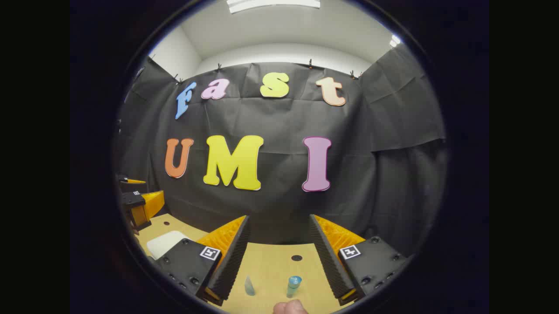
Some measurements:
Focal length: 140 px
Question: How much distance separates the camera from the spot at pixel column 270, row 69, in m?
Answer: 0.767

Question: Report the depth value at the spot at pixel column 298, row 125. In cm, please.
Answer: 75.6

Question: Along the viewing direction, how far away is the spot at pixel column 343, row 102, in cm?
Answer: 77.9

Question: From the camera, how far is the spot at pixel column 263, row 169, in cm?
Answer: 74.0

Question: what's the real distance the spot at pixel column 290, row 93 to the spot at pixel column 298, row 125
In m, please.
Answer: 0.264

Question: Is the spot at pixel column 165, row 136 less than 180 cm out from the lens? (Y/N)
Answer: Y

